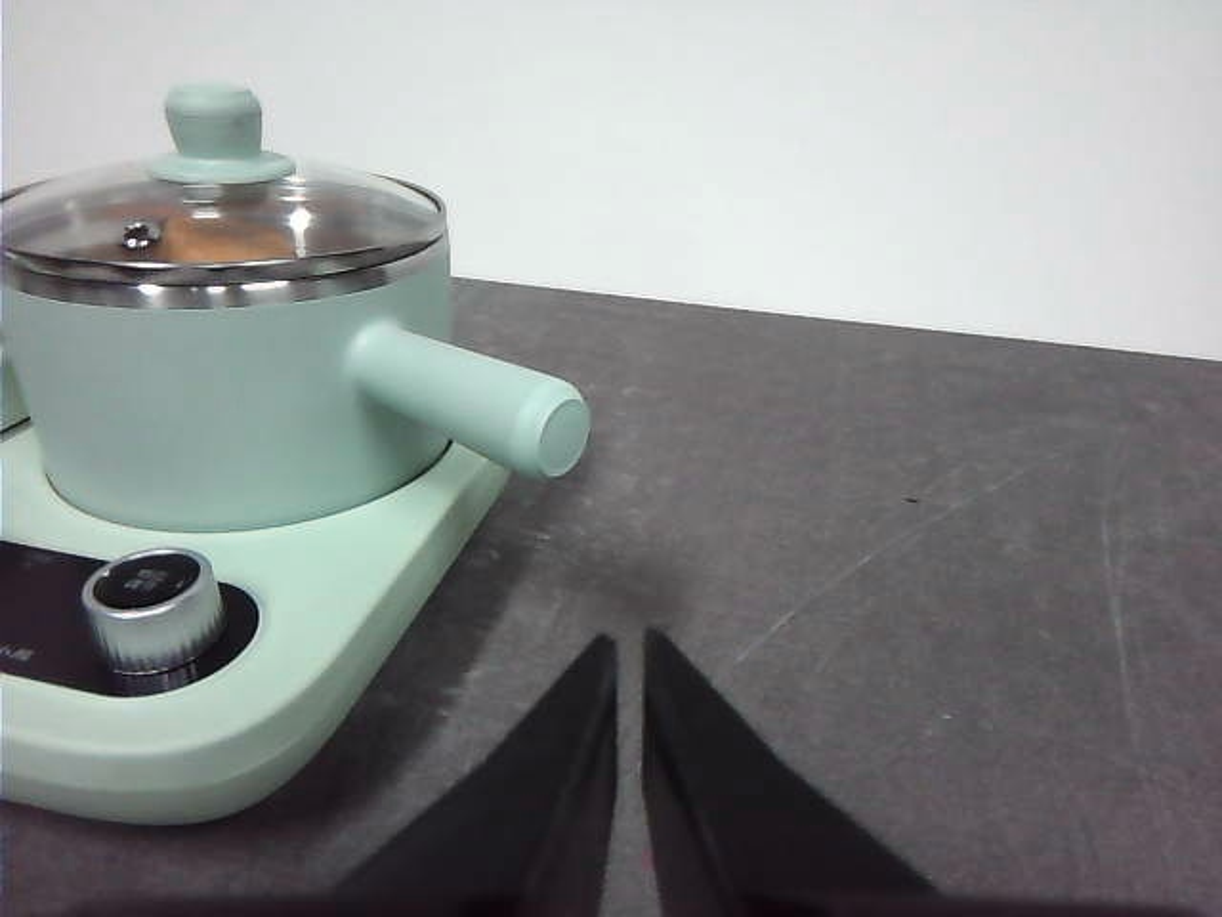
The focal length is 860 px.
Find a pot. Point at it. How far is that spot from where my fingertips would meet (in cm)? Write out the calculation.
Where the fingertips would meet: pixel (633, 662), depth: about 12.3 cm
Pot: pixel (226, 310), depth: about 26.2 cm
Forward = object depth - fingertip depth = 26.2 - 12.3 = 13.9 cm
Right of the fingertips: about -12.2 cm
Down from the fingertips: about -7.4 cm
Straight-line distance = sqrt(forward^2 + right^2 + down^2) = sqrt(13.9^2 + (-12.2)^2 + (-7.4)^2) = 19.9 cm
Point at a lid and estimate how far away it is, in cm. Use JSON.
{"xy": [222, 211], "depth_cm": 28.5}
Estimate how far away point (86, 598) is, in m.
0.234
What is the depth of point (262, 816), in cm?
26.3
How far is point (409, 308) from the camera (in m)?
0.303
